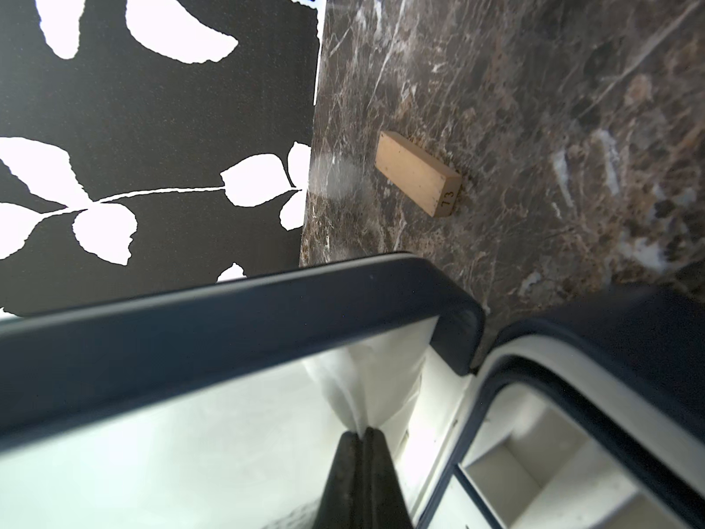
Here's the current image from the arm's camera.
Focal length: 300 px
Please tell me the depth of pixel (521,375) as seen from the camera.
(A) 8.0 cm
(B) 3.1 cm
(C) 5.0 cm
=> A
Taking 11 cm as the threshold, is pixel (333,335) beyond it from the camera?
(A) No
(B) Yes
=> A
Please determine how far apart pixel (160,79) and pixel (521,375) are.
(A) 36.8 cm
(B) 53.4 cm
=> A
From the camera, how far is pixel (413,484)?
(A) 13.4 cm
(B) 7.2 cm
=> A
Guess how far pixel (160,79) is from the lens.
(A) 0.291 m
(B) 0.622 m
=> A
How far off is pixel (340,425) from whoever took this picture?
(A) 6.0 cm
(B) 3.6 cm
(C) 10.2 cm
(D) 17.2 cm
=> C
